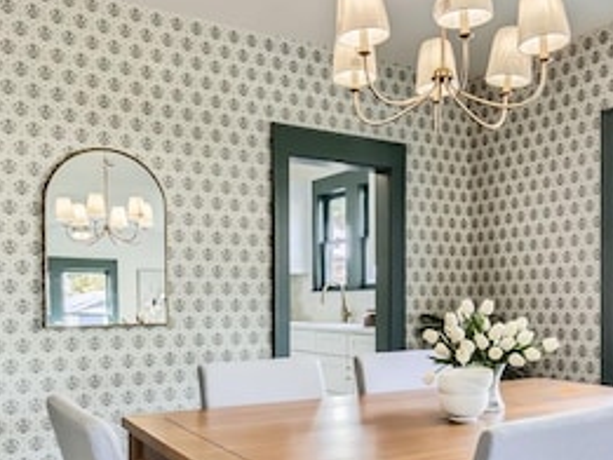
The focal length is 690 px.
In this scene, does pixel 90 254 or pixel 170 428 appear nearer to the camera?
pixel 170 428

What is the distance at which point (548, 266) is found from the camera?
4.34m

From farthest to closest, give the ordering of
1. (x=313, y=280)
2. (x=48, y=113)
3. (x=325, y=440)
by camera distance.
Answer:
(x=313, y=280), (x=48, y=113), (x=325, y=440)

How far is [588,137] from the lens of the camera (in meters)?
4.13

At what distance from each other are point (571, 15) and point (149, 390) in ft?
10.4

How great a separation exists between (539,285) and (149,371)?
2494 millimetres

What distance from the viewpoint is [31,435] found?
11.6 feet

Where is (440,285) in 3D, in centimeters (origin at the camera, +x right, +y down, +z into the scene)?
(97, 41, 483)

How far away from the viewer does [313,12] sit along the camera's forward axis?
13.0 feet

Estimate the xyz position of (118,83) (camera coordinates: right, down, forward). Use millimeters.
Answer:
(-976, -757, 3904)

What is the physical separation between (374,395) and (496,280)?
2392mm

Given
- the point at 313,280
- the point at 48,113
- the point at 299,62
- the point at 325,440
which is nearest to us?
the point at 325,440

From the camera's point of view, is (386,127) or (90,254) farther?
(386,127)

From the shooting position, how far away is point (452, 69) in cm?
243

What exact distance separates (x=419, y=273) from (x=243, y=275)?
1317mm

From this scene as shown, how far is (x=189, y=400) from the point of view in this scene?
3929 mm

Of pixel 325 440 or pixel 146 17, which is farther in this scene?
pixel 146 17

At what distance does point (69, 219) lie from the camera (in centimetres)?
372

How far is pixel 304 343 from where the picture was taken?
6.29 meters

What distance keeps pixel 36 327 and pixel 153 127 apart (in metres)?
1.23

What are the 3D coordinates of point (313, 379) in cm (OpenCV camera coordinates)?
(4, 61, 274)

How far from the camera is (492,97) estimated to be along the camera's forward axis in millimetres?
4930

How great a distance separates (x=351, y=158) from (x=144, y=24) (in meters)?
1.43
